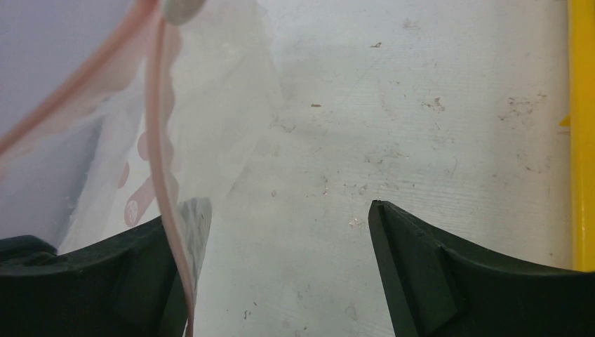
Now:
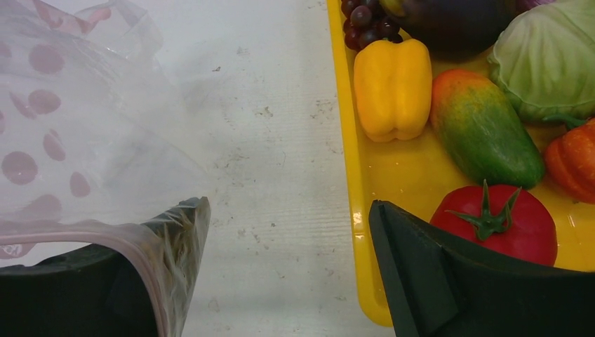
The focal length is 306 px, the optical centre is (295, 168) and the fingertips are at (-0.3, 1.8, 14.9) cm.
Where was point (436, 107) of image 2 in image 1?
out of view
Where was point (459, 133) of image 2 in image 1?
out of view
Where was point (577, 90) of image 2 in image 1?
out of view
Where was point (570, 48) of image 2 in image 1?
out of view
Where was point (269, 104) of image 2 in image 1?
[441, 95]
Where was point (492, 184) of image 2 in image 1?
out of view
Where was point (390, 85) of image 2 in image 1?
out of view
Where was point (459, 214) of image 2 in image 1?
out of view
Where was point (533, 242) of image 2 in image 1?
out of view
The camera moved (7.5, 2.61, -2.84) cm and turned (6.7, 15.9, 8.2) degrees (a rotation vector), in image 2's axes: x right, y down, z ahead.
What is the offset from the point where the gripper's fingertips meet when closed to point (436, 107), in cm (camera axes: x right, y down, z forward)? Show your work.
Same point in image 1: out of view, so can't triangulate
Estimated depth ~ 25.7 cm
Right of the camera ~ 12.0 cm
Down from the camera ~ -5.2 cm
Offset = (right, down, depth) - fingertips = (12.0, -5.2, 25.7) - (-0.3, 1.8, 14.9) = (12.3, -7.0, 10.8) cm
Between the fingers? no
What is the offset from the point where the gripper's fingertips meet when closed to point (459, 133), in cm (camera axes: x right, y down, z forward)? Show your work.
Same point in image 1: out of view, so can't triangulate
Estimated depth ~ 24.1 cm
Right of the camera ~ 13.1 cm
Down from the camera ~ -2.7 cm
Offset = (right, down, depth) - fingertips = (13.1, -2.7, 24.1) - (-0.3, 1.8, 14.9) = (13.4, -4.5, 9.2) cm
Between the fingers? no
